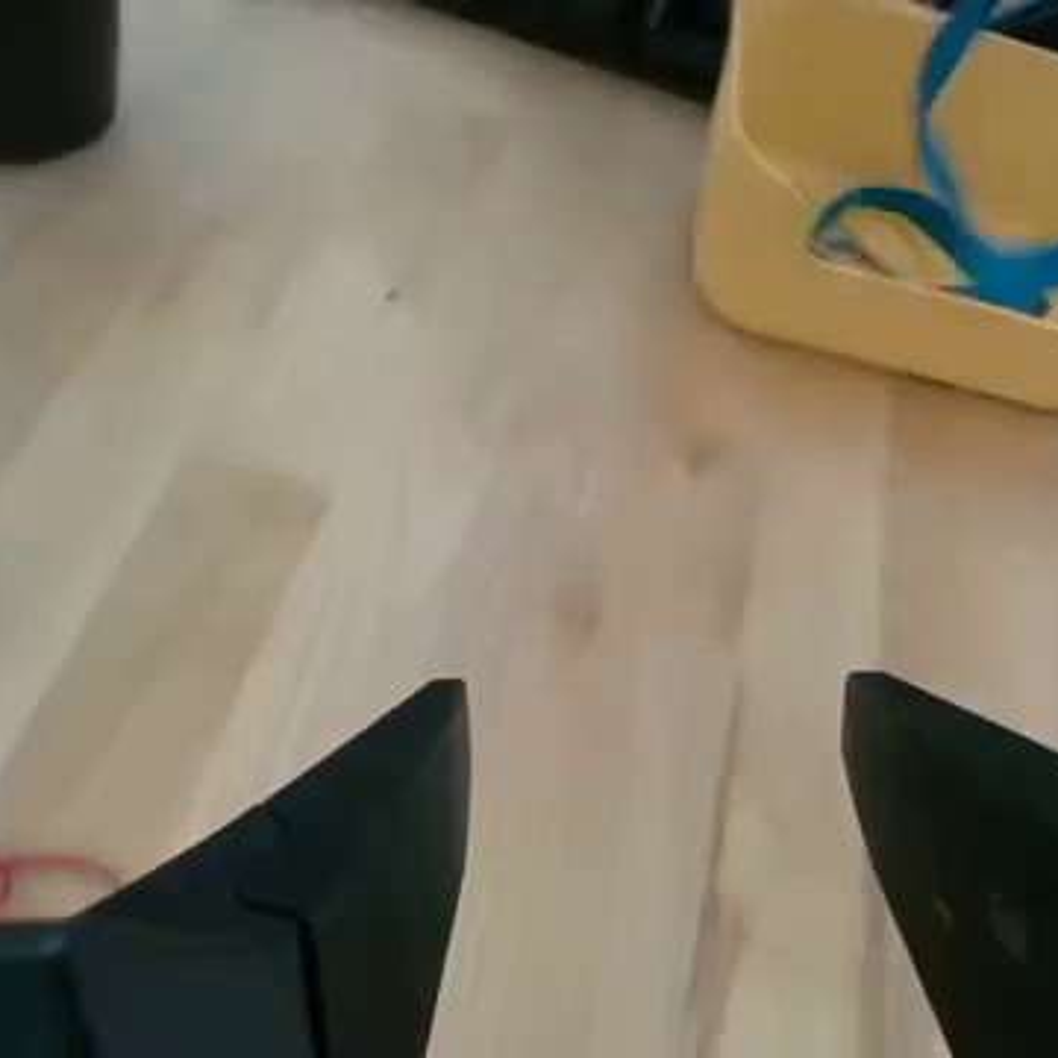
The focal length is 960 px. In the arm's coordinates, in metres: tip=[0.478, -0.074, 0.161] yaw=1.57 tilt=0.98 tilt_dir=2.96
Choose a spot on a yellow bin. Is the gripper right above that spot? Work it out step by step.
Yellow bin: at (1056, 130)
Spot straight below the gripper: (445, 971)
Gap right in the picture ≈ 0.236 m
Gap up in the picture ≈ 0.337 m
Picture right, in the arm's axes = (cos(yaw), sin(yaw)) = (cos(1.57), sin(1.57)) = (0.001, 1.000)
Picture up, in the arm's axes = (-sin(yaw), cos(yaw)) = (-1.000, 0.001)
Move = gap right × picture right + gap up × picture up = 0.236 × (0.001, 1.000) + 0.337 × (-1.000, 0.001) = (-0.337, 0.236) m
Goal = tip + move = (0.478, -0.074) + (-0.337, 0.236) = (0.141, 0.162) m
Length of the move = √((-0.337)² + 0.236²) = 0.411 m
Lined up (within 0.02 m)? 0.411 ≥ 0.02, so no
